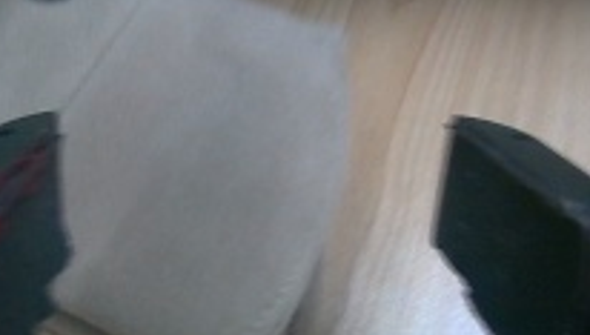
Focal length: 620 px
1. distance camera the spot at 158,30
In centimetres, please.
Depth: 17.0 centimetres.
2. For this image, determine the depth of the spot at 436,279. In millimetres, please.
It's about 141 millimetres away.
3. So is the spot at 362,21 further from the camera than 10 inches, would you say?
Nope.
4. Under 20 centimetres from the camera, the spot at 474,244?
Yep.
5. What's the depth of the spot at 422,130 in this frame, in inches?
It's about 6.5 inches away.
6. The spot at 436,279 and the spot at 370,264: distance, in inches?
Roughly 0.6 inches.
